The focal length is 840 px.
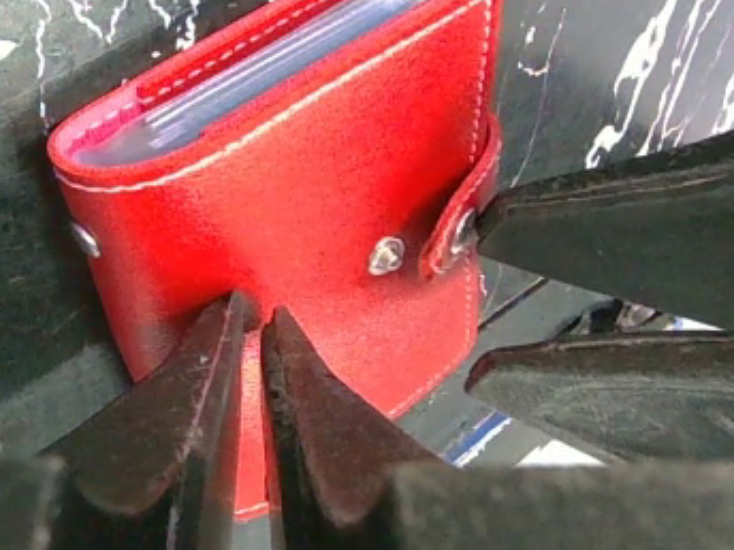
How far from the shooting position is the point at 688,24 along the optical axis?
0.274 metres

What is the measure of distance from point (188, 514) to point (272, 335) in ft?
0.174

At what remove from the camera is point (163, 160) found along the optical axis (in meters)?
0.110

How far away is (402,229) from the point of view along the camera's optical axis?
15.9 cm

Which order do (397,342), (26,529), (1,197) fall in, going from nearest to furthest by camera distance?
(26,529), (1,197), (397,342)

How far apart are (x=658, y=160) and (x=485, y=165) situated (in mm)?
31

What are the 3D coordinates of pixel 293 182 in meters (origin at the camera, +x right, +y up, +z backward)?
(-0.012, 0.014, -0.129)

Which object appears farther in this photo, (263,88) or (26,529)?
(263,88)

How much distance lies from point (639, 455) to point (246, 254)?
77 millimetres

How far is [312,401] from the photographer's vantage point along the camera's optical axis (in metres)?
0.098

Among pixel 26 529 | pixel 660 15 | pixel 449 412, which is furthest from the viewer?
pixel 449 412

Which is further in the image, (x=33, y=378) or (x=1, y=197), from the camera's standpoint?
(x=33, y=378)

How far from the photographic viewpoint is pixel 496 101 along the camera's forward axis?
20.7 centimetres

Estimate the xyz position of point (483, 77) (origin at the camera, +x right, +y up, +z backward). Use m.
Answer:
(0.020, 0.034, -0.147)

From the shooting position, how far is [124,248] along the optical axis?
0.118m

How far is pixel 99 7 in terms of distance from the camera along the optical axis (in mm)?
109

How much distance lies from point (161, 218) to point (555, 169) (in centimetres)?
16.7

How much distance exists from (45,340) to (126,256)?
0.092 ft

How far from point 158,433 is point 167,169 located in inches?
1.55

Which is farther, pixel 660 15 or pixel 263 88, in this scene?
pixel 660 15

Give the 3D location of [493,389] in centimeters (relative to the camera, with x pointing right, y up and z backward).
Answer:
(2.1, -1.9, -14.7)

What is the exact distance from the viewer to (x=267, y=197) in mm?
126

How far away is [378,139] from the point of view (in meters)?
0.137
